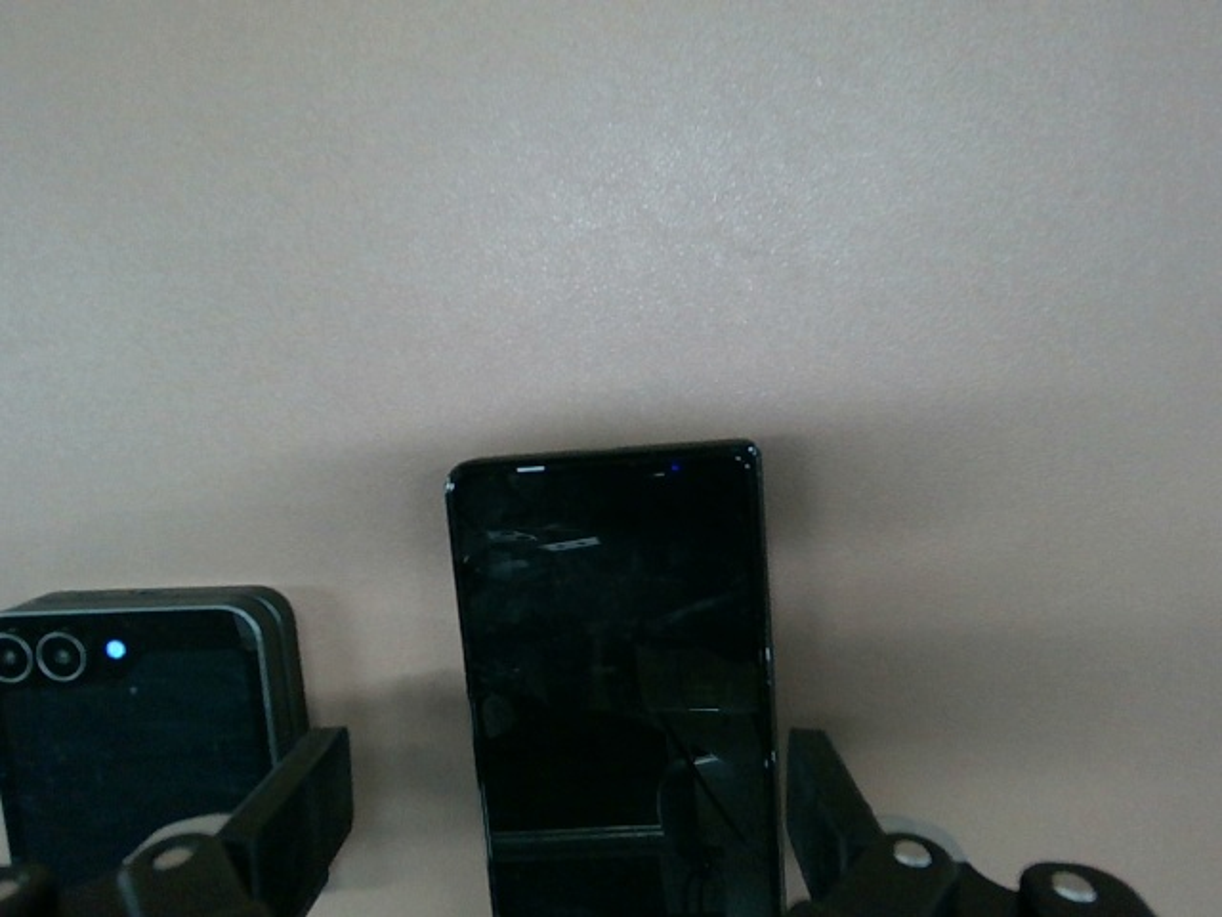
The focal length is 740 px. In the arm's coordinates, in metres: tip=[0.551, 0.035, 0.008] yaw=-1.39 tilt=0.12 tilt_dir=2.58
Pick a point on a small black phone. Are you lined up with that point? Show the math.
Small black phone: pixel (149, 702)
Where the gripper would land: (570, 746)
Offset right in the image ≈ -0.102 m
Offset up in the image ≈ 0.006 m
Image right, in the arm's axes = (cos(yaw), sin(yaw)) = (cos(-1.39), sin(-1.39)) = (0.180, -0.984)
Image up, in the arm's axes = (-sin(yaw), cos(yaw)) = (0.984, 0.180)
Move = offset right × image right + offset up × image up = -0.102 × (0.180, -0.984) + 0.006 × (0.984, 0.180) = (-0.012, 0.101) m
Goal = tip + move = (0.551, 0.035) + (-0.012, 0.101) = (0.539, 0.136) m
Distance to move = √((-0.012)² + 0.101²) = 0.102 m
Lined up (within 0.02 m)? 0.102 ≥ 0.02, so no
